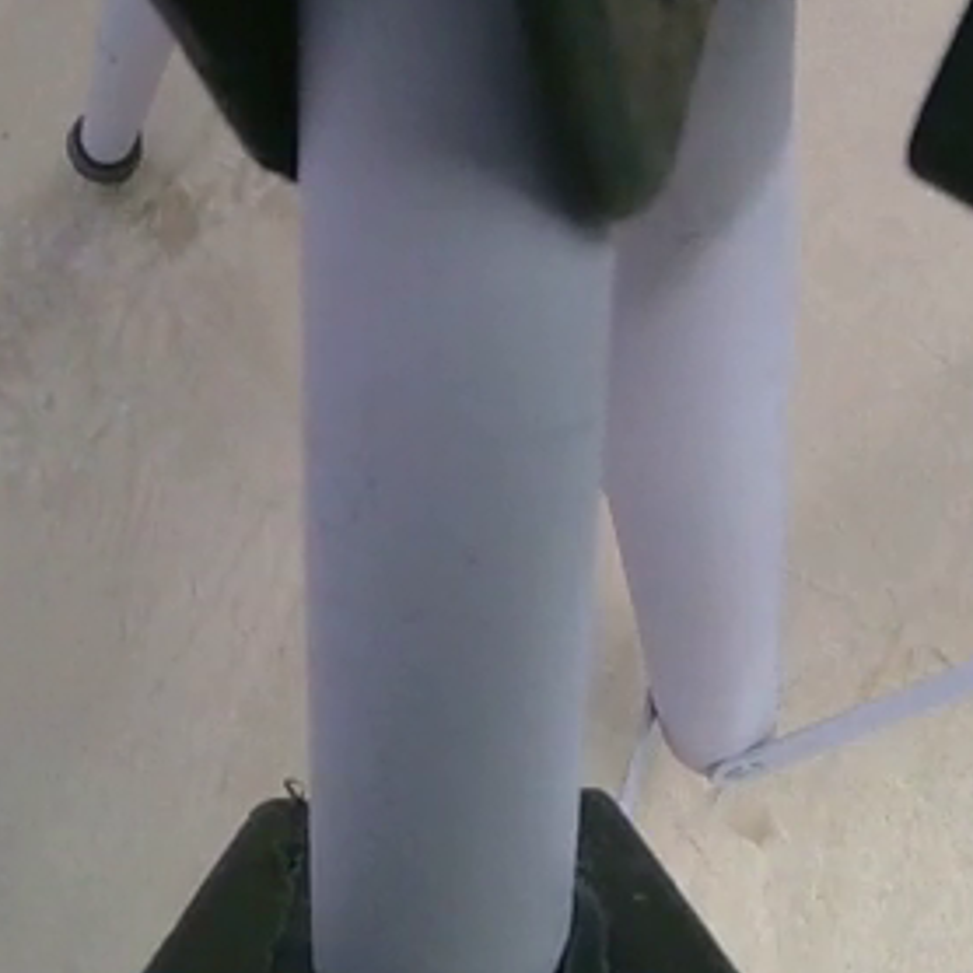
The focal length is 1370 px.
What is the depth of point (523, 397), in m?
0.063
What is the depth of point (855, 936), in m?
0.242
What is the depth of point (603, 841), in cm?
7.9
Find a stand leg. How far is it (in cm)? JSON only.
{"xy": [460, 302], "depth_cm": 6.2}
